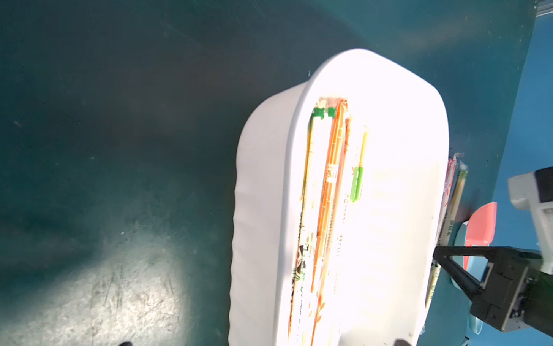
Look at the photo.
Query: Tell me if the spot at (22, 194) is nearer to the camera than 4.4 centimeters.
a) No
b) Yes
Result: a) No
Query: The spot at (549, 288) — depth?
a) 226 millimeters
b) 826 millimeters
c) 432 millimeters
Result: a) 226 millimeters
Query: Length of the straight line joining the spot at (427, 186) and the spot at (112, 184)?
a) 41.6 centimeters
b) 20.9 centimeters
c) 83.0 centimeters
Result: b) 20.9 centimeters
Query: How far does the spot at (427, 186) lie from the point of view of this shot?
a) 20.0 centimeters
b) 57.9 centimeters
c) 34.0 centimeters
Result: a) 20.0 centimeters
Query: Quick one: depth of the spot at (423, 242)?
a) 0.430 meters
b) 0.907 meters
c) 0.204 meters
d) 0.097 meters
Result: c) 0.204 meters
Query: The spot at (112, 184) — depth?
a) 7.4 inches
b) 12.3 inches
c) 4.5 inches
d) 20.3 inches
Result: c) 4.5 inches
